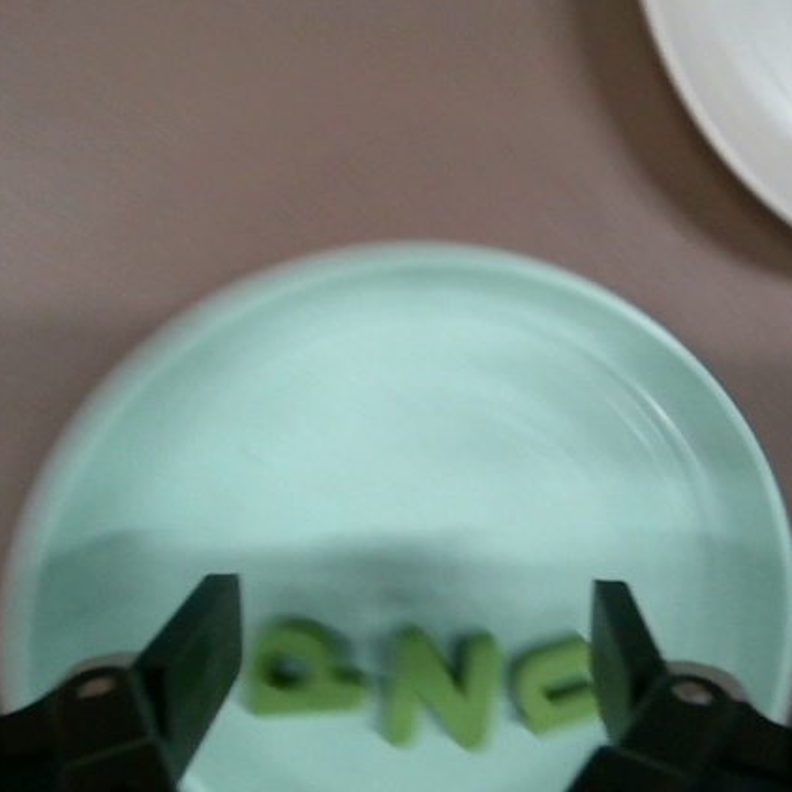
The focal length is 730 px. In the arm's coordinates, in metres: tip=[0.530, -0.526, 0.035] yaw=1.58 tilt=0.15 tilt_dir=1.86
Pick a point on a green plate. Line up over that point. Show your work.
Green plate: at (428, 436)
Spot straight below the gripper: (407, 573)
Offset right in the picture ≈ 0.006 m
Offset up in the picture ≈ 0.037 m
Picture right, in the arm's axes = (cos(yaw), sin(yaw)) = (cos(1.58), sin(1.58)) = (-0.009, 1.000)
Picture up, in the arm's axes = (-sin(yaw), cos(yaw)) = (-1.000, -0.009)
Move = offset right × picture right + offset up × picture up = 0.006 × (-0.009, 1.000) + 0.037 × (-1.000, -0.009) = (-0.037, 0.006) m
Goal = tip + move = (0.530, -0.526) + (-0.037, 0.006) = (0.493, -0.520) m
Length of the move = √((-0.037)² + 0.006²) = 0.037 m
Already lined up (within 0.02 m)? 0.037 ≥ 0.02, so no
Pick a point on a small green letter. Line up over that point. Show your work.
Small green letter: at (554, 689)
Spot straight below the gripper: (407, 573)
Offset right in the picture ≈ 0.040 m
Offset up in the picture ≈ -0.034 m
Picture right, in the arm's axes = (cos(yaw), sin(yaw)) = (cos(1.58), sin(1.58)) = (-0.009, 1.000)
Picture up, in the arm's axes = (-sin(yaw), cos(yaw)) = (-1.000, -0.009)
Move = offset right × picture right + offset up × picture up = 0.040 × (-0.009, 1.000) + (-0.034) × (-1.000, -0.009) = (0.034, 0.040) m
Goal = tip + move = (0.530, -0.526) + (0.034, 0.040) = (0.564, -0.486) m
Length of the move = √(0.034² + 0.040²) = 0.052 m
Already lined up (within 0.02 m)? 0.052 ≥ 0.02, so no
